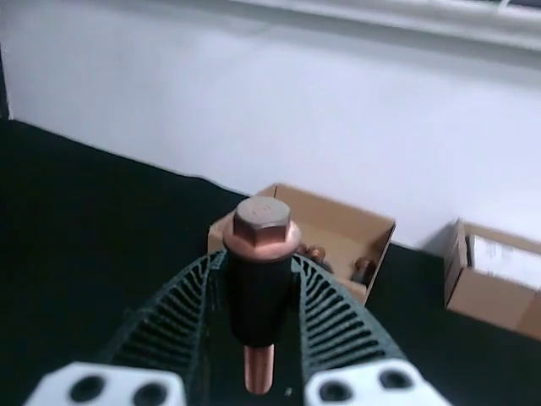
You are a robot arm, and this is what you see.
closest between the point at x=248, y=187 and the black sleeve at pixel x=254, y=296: The black sleeve at pixel x=254, y=296.
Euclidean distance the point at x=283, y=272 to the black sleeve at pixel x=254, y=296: 11 millimeters.
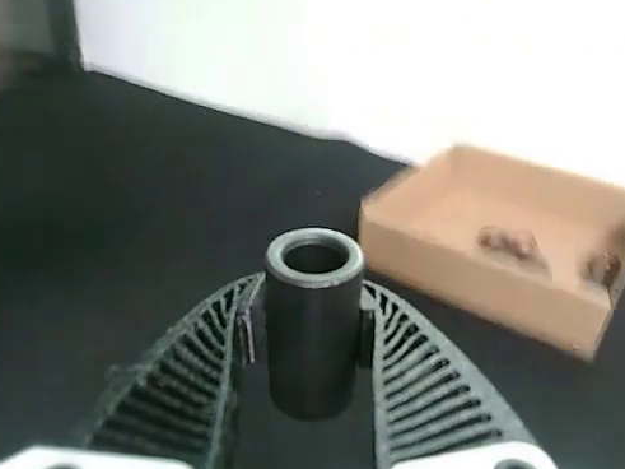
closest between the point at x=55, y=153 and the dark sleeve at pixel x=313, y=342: The dark sleeve at pixel x=313, y=342.
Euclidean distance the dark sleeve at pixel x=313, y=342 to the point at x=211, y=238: 311 millimeters.
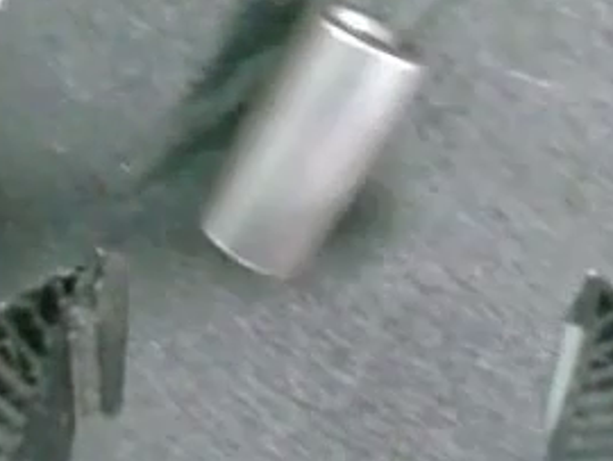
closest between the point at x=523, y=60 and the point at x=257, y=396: The point at x=523, y=60.
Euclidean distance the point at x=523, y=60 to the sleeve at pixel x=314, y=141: 32 millimeters.
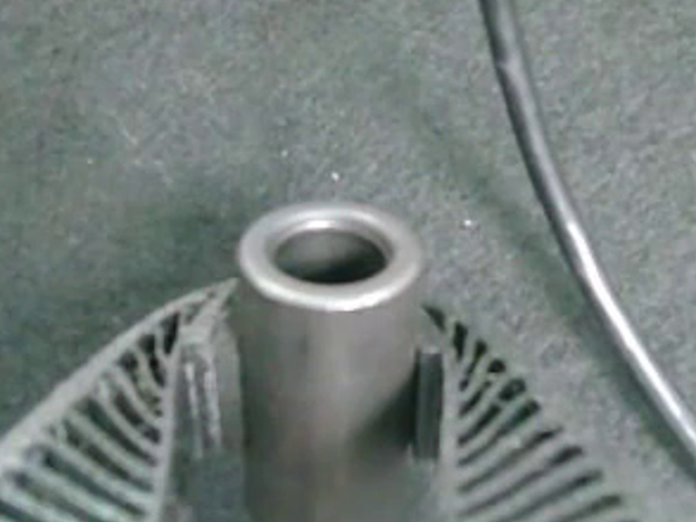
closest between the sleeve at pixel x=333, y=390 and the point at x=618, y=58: The sleeve at pixel x=333, y=390.
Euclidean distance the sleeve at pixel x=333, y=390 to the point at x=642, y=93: 70 millimeters.
